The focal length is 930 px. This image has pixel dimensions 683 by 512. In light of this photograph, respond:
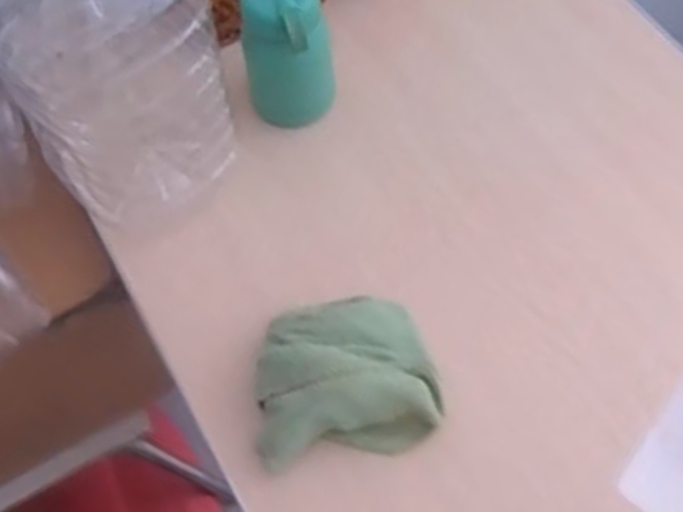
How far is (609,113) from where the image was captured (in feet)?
2.736

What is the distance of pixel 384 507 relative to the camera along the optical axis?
666 millimetres

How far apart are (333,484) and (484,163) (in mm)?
317

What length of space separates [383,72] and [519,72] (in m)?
0.129

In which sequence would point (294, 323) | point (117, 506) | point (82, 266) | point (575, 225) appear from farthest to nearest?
point (117, 506), point (82, 266), point (575, 225), point (294, 323)

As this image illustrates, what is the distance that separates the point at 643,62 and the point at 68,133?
1.691 feet

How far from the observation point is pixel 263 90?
798mm

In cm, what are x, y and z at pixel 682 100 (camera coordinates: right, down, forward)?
(30.6, -13.9, 82.0)

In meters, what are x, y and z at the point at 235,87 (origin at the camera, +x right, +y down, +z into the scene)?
(-0.097, -0.154, 0.845)

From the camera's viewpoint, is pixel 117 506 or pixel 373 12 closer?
pixel 373 12

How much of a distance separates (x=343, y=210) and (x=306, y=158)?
6.3 cm

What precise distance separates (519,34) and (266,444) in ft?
1.522

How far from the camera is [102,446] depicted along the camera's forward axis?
41.62 inches

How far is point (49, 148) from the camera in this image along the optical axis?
2.683ft

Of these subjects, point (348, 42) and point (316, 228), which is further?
point (348, 42)

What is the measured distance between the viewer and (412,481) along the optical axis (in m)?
0.675

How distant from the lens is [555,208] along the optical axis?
798 millimetres

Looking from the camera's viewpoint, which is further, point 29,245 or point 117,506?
point 117,506

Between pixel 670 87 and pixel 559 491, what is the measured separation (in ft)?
1.266

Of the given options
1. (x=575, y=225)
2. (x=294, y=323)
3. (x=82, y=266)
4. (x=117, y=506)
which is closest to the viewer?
(x=294, y=323)

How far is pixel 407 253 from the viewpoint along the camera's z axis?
2.545 ft

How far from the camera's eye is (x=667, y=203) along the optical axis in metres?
0.781

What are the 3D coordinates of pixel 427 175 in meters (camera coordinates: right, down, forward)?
(0.077, -0.071, 0.821)
